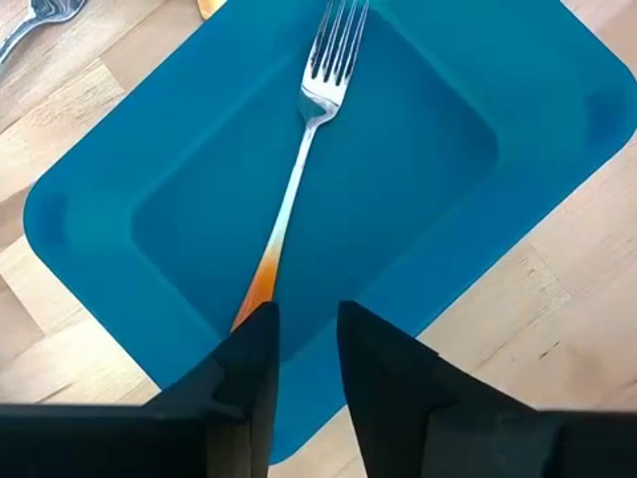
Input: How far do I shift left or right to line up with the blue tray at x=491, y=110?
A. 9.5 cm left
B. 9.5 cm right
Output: B
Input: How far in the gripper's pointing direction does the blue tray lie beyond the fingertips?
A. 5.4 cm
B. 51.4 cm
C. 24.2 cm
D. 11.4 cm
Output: D
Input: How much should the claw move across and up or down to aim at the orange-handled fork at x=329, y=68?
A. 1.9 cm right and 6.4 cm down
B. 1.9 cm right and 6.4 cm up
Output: B
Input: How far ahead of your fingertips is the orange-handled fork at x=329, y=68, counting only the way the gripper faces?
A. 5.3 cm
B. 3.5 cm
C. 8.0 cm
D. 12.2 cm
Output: D
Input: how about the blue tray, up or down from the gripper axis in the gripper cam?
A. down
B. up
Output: B
